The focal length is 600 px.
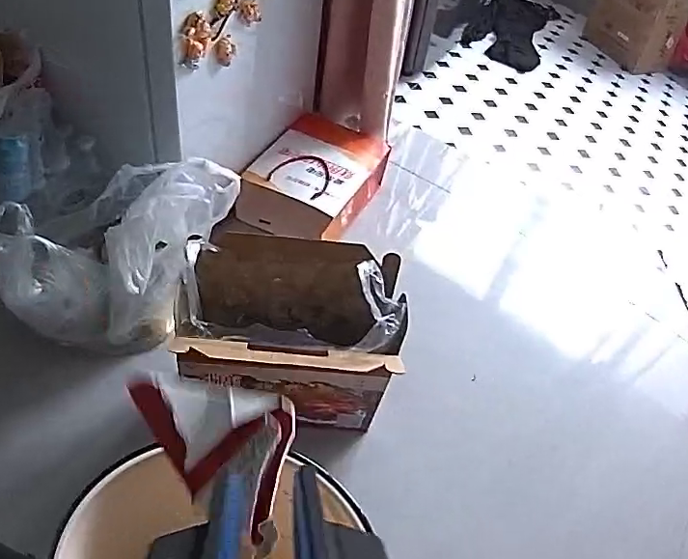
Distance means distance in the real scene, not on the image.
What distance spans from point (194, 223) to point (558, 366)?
702mm

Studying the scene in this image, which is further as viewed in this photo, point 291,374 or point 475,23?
point 475,23

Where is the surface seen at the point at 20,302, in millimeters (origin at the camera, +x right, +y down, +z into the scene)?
(-486, 28, 802)

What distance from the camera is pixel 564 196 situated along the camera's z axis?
55.71 inches

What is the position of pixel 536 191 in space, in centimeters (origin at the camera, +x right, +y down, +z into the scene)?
(47.5, -22.0, 140.1)

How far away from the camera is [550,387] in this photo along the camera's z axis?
3.373ft

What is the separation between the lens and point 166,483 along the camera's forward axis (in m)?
0.460

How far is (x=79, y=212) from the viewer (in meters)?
0.857

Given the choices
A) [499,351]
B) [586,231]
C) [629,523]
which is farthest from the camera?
[586,231]

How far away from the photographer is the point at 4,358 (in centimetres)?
87.3

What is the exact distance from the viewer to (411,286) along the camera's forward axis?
1.130 metres

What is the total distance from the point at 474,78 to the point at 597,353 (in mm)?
994

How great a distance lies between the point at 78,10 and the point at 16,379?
0.610 metres

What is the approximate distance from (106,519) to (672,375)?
1111 mm

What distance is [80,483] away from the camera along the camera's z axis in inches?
30.31

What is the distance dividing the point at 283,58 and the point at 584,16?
76.58 inches

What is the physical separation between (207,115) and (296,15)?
0.277 m

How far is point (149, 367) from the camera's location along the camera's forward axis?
0.919 metres

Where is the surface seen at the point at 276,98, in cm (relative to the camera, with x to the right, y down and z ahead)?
(-12.5, -35.5, 112.3)

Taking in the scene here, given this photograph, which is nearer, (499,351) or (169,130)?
(169,130)

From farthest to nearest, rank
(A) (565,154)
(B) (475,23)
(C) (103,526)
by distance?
(B) (475,23), (A) (565,154), (C) (103,526)

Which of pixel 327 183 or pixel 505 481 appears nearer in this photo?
pixel 505 481

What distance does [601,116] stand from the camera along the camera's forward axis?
1735 mm
